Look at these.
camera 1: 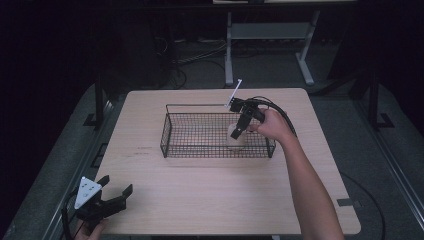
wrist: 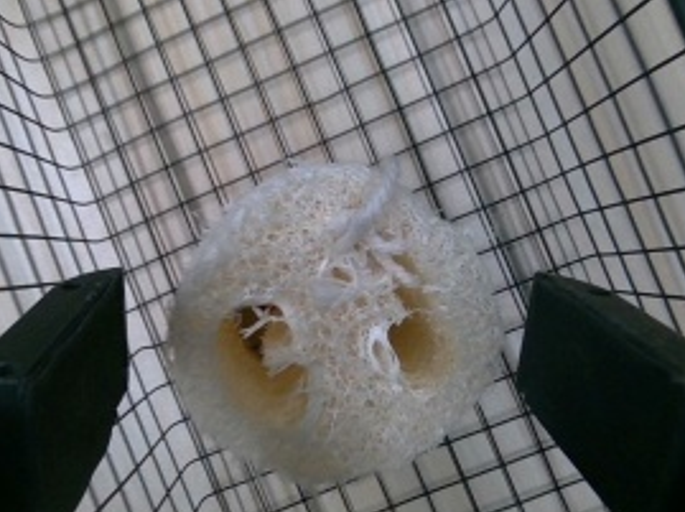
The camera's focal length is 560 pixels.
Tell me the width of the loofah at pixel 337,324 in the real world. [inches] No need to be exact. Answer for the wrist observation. 2
